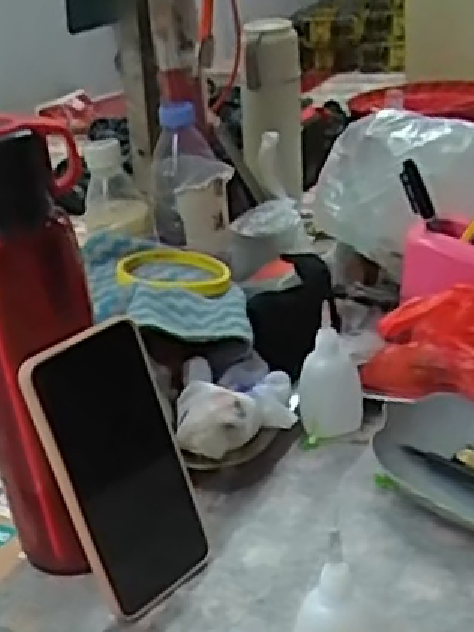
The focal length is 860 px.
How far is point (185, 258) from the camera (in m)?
0.708
